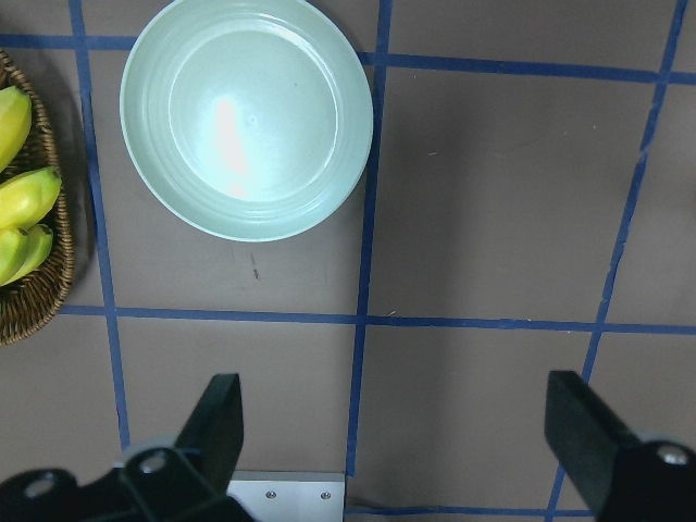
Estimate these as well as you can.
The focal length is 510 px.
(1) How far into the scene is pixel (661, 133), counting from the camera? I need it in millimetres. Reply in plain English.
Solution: Pixel (661, 133) has a depth from the camera of 443 millimetres.
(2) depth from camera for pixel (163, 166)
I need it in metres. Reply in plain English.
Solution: The range from the camera to pixel (163, 166) is 0.417 metres.
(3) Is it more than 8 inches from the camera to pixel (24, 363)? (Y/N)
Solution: Y.
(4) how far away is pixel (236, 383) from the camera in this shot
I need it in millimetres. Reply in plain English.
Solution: In camera coordinates, pixel (236, 383) has a depth of 140 millimetres.
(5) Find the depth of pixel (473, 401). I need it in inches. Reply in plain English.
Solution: The estimated depth of pixel (473, 401) from the camera is 21.0 inches.
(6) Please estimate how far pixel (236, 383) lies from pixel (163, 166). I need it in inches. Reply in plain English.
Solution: Pixel (236, 383) and pixel (163, 166) sit about 12.7 inches from each other.
